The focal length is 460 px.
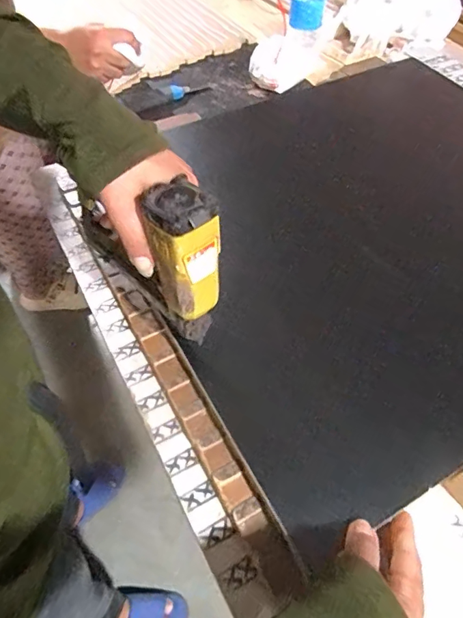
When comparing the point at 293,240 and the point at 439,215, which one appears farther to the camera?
the point at 293,240

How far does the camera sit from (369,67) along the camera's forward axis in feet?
2.43

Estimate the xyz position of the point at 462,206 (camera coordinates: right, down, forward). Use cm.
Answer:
(36.5, -16.6, 72.7)

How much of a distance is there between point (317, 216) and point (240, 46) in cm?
36.9

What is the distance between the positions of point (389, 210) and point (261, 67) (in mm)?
322

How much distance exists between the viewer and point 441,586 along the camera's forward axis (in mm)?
353

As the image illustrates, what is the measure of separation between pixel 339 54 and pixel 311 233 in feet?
1.13

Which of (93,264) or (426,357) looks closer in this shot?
(93,264)

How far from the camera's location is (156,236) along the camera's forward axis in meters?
0.31

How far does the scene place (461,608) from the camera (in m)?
0.34

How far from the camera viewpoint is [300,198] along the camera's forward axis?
0.83 metres

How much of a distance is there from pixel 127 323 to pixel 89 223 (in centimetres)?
10.8

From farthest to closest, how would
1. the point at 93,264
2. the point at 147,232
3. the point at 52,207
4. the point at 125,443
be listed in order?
the point at 125,443 > the point at 52,207 > the point at 93,264 > the point at 147,232

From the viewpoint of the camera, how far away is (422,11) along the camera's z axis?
0.82 metres

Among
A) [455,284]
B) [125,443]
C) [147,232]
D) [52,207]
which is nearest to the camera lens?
[147,232]

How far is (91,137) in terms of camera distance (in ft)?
0.99

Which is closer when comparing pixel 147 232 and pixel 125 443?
pixel 147 232

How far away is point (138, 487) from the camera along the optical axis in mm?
1187

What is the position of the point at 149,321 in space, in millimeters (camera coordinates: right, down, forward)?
(-82, 11, 456)

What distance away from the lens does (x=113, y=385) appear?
1323mm

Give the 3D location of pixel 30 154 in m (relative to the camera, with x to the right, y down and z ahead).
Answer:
(-0.443, -0.341, 0.985)

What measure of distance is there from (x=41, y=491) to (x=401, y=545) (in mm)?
311

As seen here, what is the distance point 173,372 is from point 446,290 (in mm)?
523
